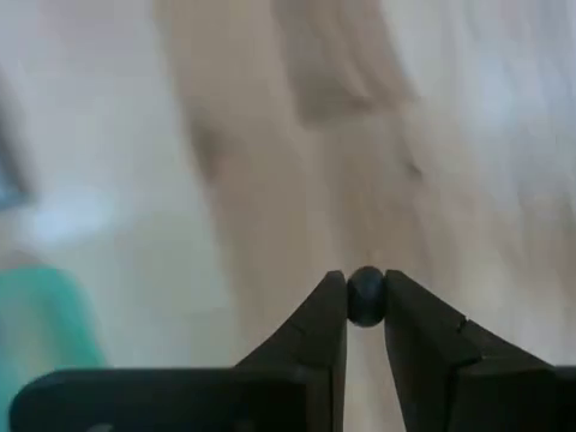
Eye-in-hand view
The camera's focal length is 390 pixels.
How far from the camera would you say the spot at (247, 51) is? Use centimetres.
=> The camera is 13.7 centimetres from the spot at (247, 51).
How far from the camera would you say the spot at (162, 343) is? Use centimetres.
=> The camera is 17.0 centimetres from the spot at (162, 343).
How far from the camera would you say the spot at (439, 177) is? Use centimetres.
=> The camera is 12.5 centimetres from the spot at (439, 177).
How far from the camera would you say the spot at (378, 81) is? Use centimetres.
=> The camera is 12.5 centimetres from the spot at (378, 81).
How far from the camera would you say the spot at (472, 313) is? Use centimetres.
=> The camera is 12.9 centimetres from the spot at (472, 313).
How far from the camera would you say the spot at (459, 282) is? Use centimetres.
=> The camera is 12.9 centimetres from the spot at (459, 282).
